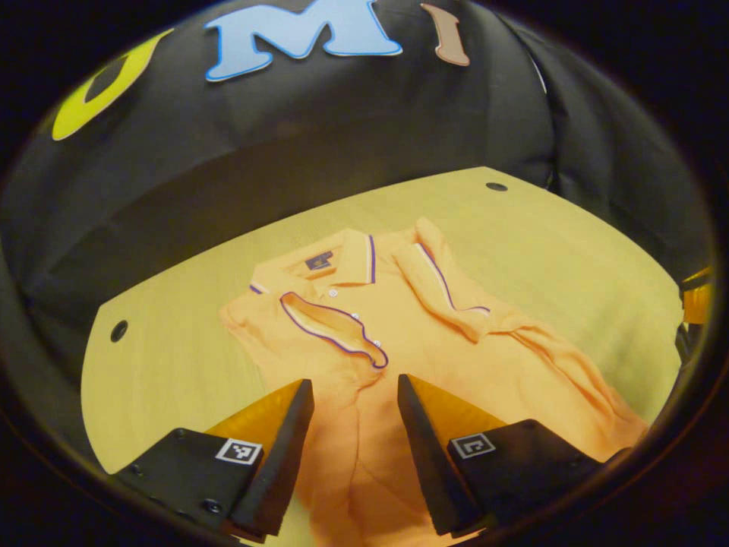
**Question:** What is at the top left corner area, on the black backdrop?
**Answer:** A yellow letter cutout

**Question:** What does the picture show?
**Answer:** A gripper's two jaws reach toward an orange polo shirt lying on a pale wooden table, with a black covering and colorful letters behind it.

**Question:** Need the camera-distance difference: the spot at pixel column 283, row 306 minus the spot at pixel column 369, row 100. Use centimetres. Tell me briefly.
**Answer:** -12.8 cm, approximately.

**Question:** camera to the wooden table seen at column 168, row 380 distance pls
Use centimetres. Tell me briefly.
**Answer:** It's roughly 18.1 cm from the lens.

